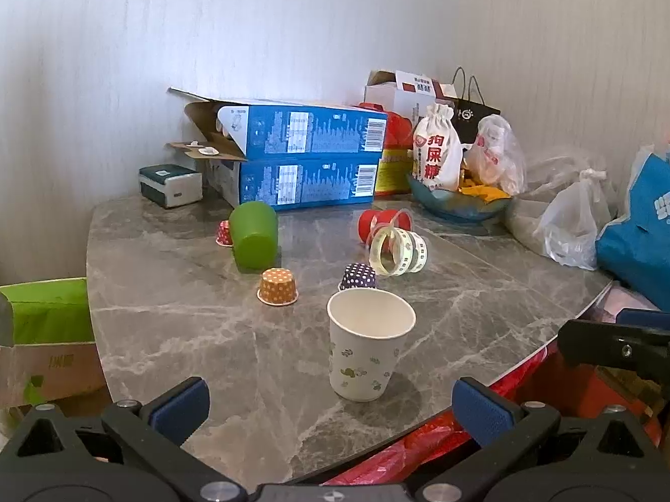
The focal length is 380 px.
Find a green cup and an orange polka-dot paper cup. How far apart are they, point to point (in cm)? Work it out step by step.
Green cup: pixel (253, 222), depth ≈ 48.9 cm
Orange polka-dot paper cup: pixel (278, 286), depth ≈ 42.5 cm
Offset across the image ≈ 9.7 cm
Depth offset = 48.9 - 42.5 = 6.4 cm
Straight-line distance = sqrt(offset across the image^2 + depth offset^2) = sqrt(9.7^2 + 6.4^2) = 11.6 cm
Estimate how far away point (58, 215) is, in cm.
66.5
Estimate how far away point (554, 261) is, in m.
0.647
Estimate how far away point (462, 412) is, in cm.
12.9
